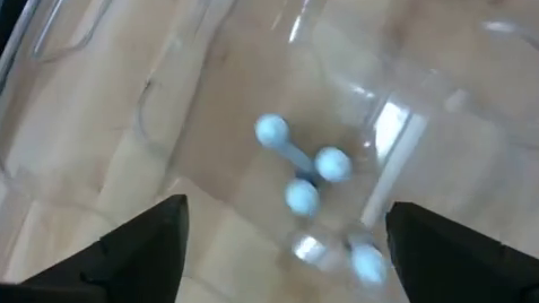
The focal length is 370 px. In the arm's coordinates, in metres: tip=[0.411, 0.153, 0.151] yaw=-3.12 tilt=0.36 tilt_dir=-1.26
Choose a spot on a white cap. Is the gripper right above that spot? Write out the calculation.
White cap: at (302, 192)
Spot straight below the gripper: (295, 182)
Error right in the image ≈ 0.004 m
Error up in the image ≈ -0.005 m
Image right, in the arm's axes = (cos(yaw), sin(yaw)) = (cos(-3.12), sin(-3.12)) = (-1.000, -0.022)
Image up, in the arm's axes = (-sin(yaw), cos(yaw)) = (0.022, -1.000)
Move = error right * image right + error up * image up = 0.004 * (-1.000, -0.022) + (-0.005) * (0.022, -1.000) = (-0.004, 0.005) m
Goal = tip + move = (0.411, 0.153) + (-0.004, 0.005) = (0.407, 0.158) m
Distance to move = sqrt((-0.004)^2 + 0.005^2) = 0.006 m
Lined up (within 0.02 m)? 0.006 < 0.02, so yes
